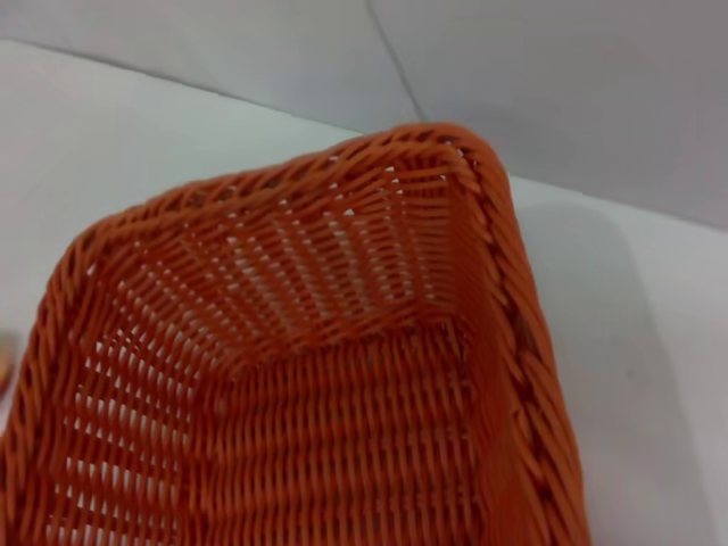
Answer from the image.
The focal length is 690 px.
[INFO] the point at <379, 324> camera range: 0.36 m.
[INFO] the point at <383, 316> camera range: 0.35 m.
